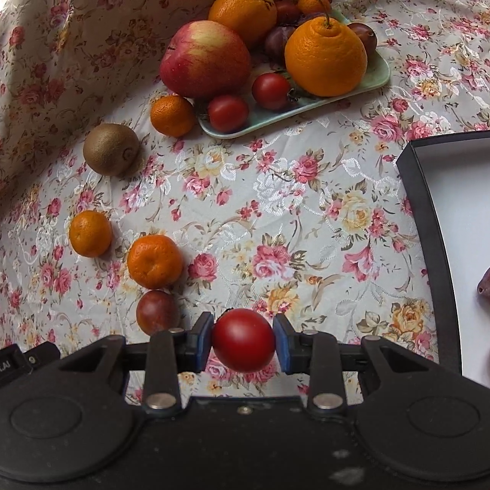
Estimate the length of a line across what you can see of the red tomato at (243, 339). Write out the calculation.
True span ≈ 2.9 cm
Edges: (243, 308), (243, 373)
Span in the image = 373 - 308 = 65 px
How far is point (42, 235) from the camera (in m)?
0.273
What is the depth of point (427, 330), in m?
0.180
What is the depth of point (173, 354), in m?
0.078
